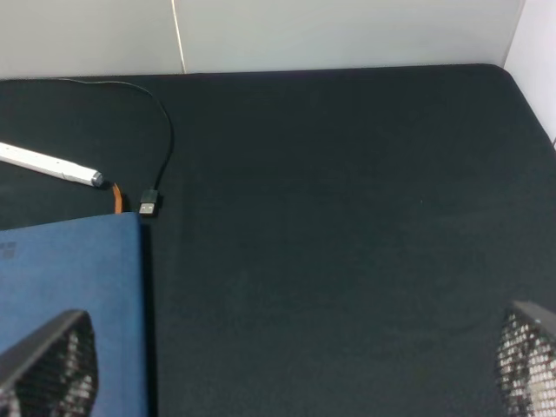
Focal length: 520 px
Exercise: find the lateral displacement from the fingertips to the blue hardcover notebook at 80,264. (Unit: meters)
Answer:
That's 0.152 metres left.
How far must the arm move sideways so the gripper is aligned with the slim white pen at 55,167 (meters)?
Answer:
Looks like 0.210 metres left.
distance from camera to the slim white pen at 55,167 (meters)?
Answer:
The depth is 0.496 metres.
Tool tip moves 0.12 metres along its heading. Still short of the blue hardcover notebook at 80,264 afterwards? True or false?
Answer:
True
